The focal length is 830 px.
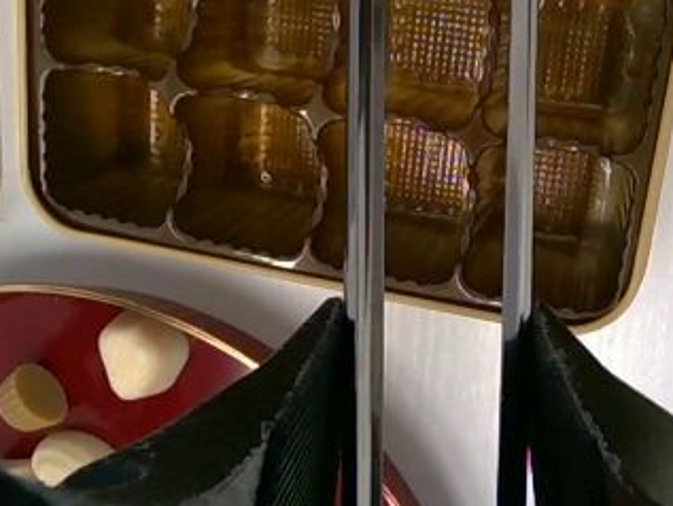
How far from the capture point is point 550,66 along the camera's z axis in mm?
241

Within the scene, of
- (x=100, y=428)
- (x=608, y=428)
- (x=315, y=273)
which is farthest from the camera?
(x=100, y=428)

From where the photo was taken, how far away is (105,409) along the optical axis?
1.111ft

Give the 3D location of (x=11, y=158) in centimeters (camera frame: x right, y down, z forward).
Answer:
(-11.9, -3.5, 32.5)

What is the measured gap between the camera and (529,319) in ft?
0.428

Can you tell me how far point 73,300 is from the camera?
1.072ft

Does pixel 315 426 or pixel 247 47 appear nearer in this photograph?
pixel 315 426

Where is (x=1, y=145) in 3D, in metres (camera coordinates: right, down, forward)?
(-0.123, -0.040, 0.325)

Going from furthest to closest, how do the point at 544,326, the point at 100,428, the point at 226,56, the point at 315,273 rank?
the point at 100,428 → the point at 226,56 → the point at 315,273 → the point at 544,326

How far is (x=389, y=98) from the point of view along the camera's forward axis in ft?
0.847

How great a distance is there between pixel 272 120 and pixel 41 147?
68 mm

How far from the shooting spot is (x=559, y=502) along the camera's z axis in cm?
9.2

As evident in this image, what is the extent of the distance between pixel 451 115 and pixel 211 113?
0.237 ft

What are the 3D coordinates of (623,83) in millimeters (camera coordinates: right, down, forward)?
(84, -50, 234)

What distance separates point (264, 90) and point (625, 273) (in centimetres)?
12.6

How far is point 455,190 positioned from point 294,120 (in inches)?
2.18

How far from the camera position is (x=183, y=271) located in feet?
1.028

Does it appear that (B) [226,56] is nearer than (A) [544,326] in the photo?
No

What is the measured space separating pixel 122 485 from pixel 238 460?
11 mm

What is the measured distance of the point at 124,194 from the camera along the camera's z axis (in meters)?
0.272

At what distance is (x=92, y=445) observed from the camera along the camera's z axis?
341mm

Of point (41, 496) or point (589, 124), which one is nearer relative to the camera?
point (41, 496)

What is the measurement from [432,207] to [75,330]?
0.151 meters
